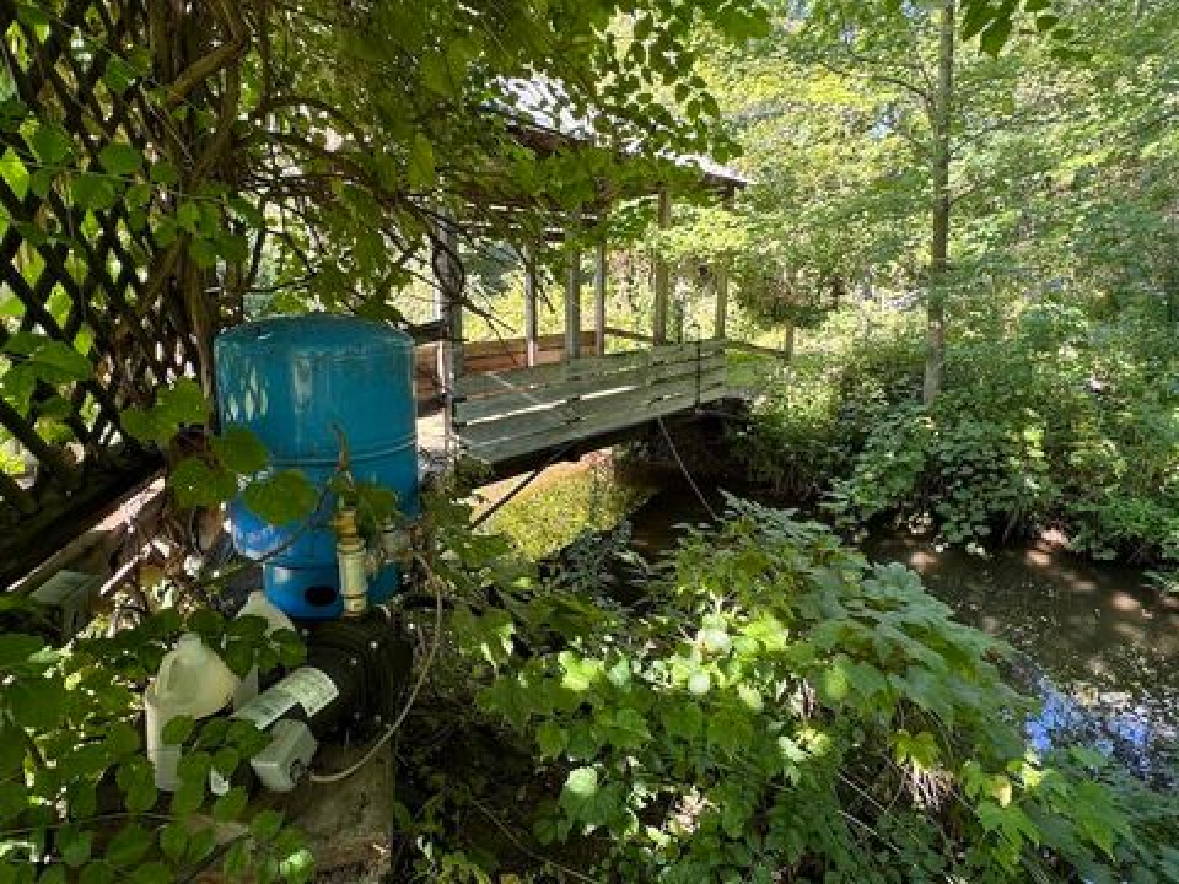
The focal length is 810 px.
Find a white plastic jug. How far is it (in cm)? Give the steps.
Location: (182, 696)
Edges: (155, 787), (205, 644)
Size in pixels = √((205 − 155)² + (787 − 644)²) = 151 px
Actual size ≈ 27.6 cm
Depth = focal length × actual size / size in pixels = 810 × 27.6 / 151 = 148.1 cm
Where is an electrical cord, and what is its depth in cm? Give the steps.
Location: (408, 701)
Edges: (340, 782), (440, 580)
Size in pixels = √((440 − 340)² + (782 − 580)²) = 225 px
Actual size ≈ 42.9 cm
Depth = focal length × actual size / size in pixels = 810 × 42.9 / 225 = 154.4 cm
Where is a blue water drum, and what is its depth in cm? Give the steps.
Location: (310, 430)
Edges: (318, 617), (320, 315)
Size in pixels = √((320 − 318)² + (617 − 315)²) = 302 px
Actual size ≈ 67.7 cm
Depth = focal length × actual size / size in pixels = 810 × 67.7 / 302 = 181.6 cm
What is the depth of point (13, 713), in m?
1.14
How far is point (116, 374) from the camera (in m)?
1.91
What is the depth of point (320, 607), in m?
1.89
